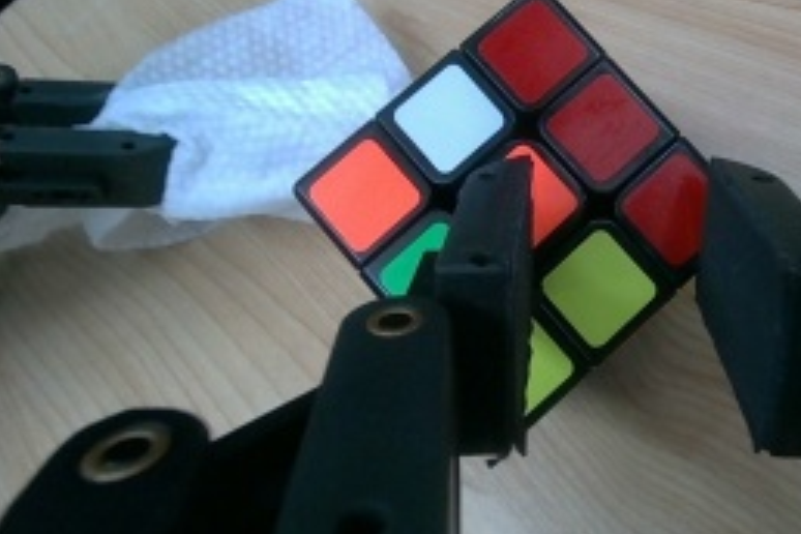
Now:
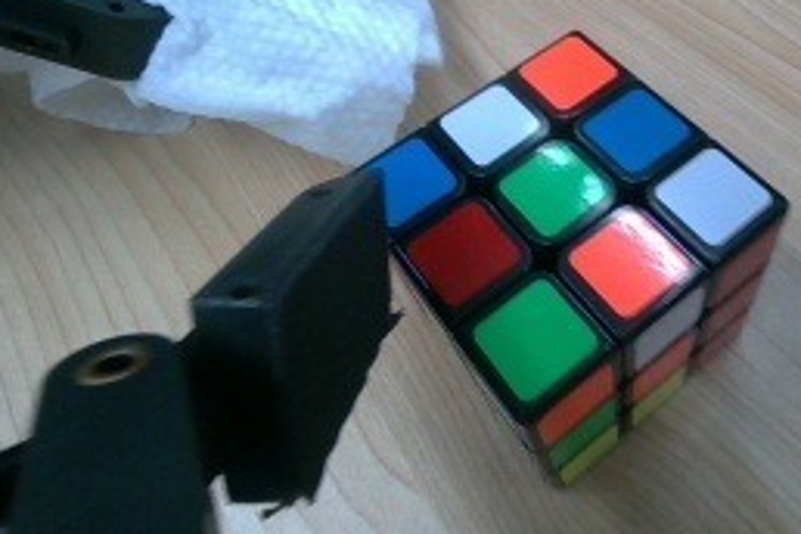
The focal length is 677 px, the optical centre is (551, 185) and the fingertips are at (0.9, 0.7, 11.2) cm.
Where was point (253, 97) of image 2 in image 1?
[258, 191]
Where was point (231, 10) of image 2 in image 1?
[220, 121]
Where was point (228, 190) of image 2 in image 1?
[268, 268]
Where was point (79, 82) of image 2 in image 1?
[122, 217]
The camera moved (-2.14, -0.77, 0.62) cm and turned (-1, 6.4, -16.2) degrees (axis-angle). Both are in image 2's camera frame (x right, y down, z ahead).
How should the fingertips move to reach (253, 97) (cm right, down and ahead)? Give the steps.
Same point in image 1: (258, 191)
Lens distortion: small
Corrected for the turn = (258, 191) rotated by (1, -6.4, 16.2) degrees = (176, 82)
Disparity in x = 176 - 253 = -77 px
Pixels from centre = 176 - 551 = -375 px
Depth = (focal length · move right - pixels from centre · move ahead) / disparity = (677 · (-2.14) - (-375) · 0.62) / (-77) = (-1448.78 - (-232.5)) / (-77) = -1216.28 / (-77) = 15.8 cm
Right of the camera = (x - centre x) · depth / focal length = (253 - 551) · 15.8 / 677 = -7.0 cm
Down from the camera = (y - centre y) · depth / focal length = (97 - 185) · 15.8 / 677 = -2.1 cm
Offset = (right, down, depth) - fingertips = (-7.0, -2.1, 15.8) - (0.9, 0.7, 11.2) = (-7.9, -2.8, 4.6) cm
Between the fingers? no
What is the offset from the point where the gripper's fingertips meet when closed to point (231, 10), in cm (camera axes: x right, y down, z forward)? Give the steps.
Same point in image 1: (220, 121)
Lens distortion: small
Corrected for the turn = (220, 121) rotated by (1, -6.4, 16.2) degrees = (156, -2)
Disparity in x = 156 - 231 = -75 px
Pixels from centre = 156 - 551 = -395 px
Depth = (focal length · move right - pixels from centre · move ahead) / disparity = (677 · (-2.14) - (-395) · 0.62) / (-75) = (-1448.78 - (-244.9)) / (-75) = -1203.88 / (-75) = 16.1 cm
Right of the camera = (x - centre x) · depth / focal length = (231 - 551) · 16.1 / 677 = -7.6 cm
Down from the camera = (y - centre y) · depth / focal length = (10 - 185) · 16.1 / 677 = -4.2 cm
Offset = (right, down, depth) - fingertips = (-7.6, -4.2, 16.1) - (0.9, 0.7, 11.2) = (-8.5, -4.9, 4.9) cm
Between the fingers? no
